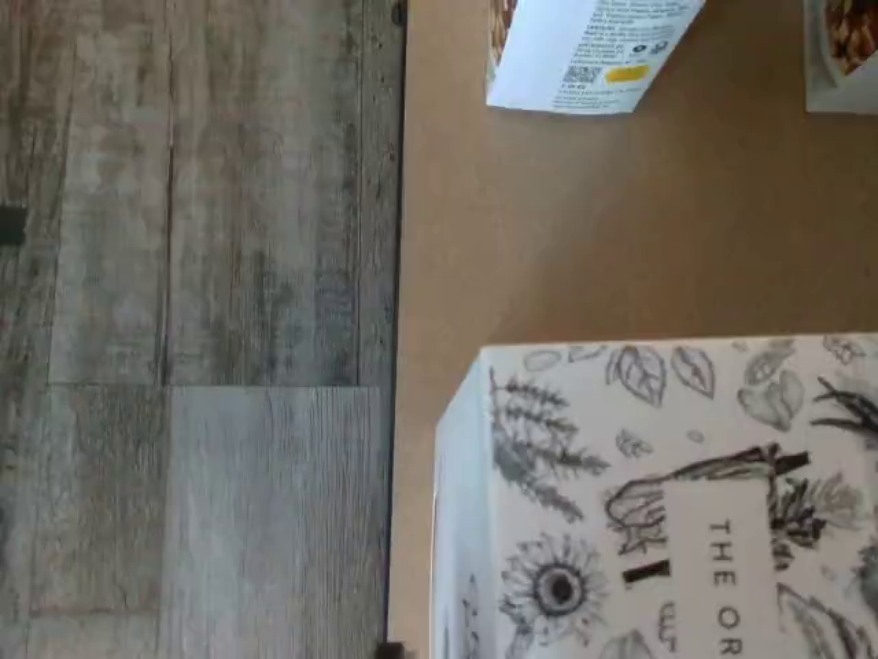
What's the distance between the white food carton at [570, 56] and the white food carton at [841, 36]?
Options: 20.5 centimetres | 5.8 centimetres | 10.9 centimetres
10.9 centimetres
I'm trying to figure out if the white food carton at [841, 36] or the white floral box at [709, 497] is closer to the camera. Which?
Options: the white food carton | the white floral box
the white floral box
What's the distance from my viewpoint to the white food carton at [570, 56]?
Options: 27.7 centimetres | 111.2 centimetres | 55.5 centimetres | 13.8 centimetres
27.7 centimetres
